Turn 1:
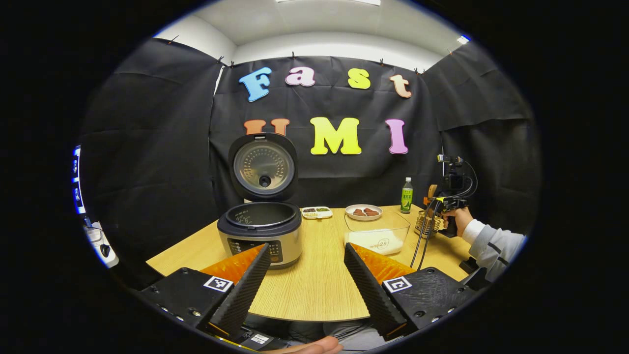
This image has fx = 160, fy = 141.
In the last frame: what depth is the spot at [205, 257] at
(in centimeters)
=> 34.9 cm
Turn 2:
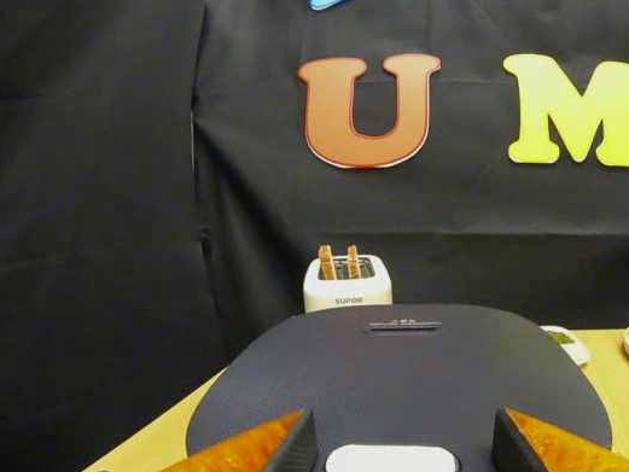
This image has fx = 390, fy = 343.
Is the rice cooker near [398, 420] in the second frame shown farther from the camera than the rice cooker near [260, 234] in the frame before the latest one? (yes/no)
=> no
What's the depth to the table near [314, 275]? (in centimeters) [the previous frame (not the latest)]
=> 33.8 cm
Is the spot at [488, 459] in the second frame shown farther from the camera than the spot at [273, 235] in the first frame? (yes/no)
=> no
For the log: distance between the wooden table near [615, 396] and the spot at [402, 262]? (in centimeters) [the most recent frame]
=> 54.3 cm
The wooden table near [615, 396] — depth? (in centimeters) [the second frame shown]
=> 36.2 cm
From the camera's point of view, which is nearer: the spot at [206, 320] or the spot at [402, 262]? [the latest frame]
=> the spot at [402, 262]
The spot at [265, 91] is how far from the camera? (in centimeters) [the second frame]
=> 94.2 cm
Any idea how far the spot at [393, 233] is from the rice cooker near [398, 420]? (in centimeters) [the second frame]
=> 70.0 cm
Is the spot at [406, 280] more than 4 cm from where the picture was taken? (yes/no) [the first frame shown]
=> yes
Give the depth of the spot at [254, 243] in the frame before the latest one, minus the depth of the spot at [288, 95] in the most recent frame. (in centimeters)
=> -61.9 cm
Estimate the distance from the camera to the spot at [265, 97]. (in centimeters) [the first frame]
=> 106.0 cm
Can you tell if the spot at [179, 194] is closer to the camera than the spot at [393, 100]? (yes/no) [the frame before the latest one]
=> yes
